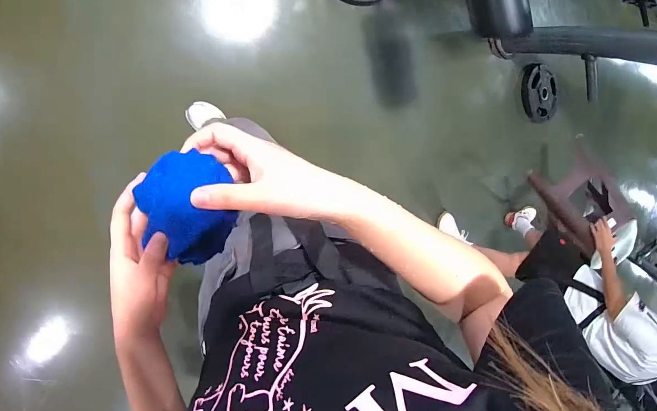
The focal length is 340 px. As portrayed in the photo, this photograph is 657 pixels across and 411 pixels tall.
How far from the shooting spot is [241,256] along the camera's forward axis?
0.460 meters

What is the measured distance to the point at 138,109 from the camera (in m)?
1.010

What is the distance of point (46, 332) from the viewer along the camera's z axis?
1190 mm

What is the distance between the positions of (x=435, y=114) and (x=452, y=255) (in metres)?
1.238

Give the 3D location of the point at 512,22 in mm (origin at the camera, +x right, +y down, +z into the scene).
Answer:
(366, -338, 514)

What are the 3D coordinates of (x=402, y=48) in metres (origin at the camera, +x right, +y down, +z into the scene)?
(0.308, -0.597, 1.212)

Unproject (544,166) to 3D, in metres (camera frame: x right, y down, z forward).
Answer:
(1.300, -0.235, 1.740)

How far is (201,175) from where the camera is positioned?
24.2cm

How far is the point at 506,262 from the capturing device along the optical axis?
1237 millimetres

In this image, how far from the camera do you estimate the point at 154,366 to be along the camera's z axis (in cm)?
27.6

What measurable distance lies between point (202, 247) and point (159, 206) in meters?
0.048

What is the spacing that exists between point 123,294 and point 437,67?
1387 millimetres

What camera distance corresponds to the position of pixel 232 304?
1.198 feet

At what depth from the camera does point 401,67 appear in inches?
49.41

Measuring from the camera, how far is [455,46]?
1265mm

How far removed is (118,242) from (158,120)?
36.96 inches
